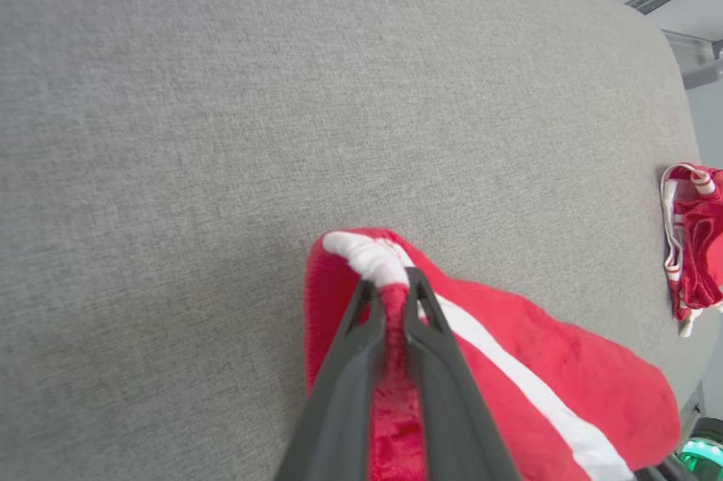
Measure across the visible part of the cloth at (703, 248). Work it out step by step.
True size ≈ 13.7 cm
Edges: (699, 166), (707, 307)
Size in pixels = √((707 - 699)² + (307 - 166)²) = 141 px
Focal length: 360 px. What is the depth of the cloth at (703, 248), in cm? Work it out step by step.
Distance = focal length · true size / size in pixels = 360 · 13.7 / 141 = 35.0 cm
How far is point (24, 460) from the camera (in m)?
0.104
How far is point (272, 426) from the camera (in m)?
0.144
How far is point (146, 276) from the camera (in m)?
0.127
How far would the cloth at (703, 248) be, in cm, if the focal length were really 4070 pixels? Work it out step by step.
Distance = focal length · true size / size in pixels = 4070 · 13.7 / 141 = 395.5 cm
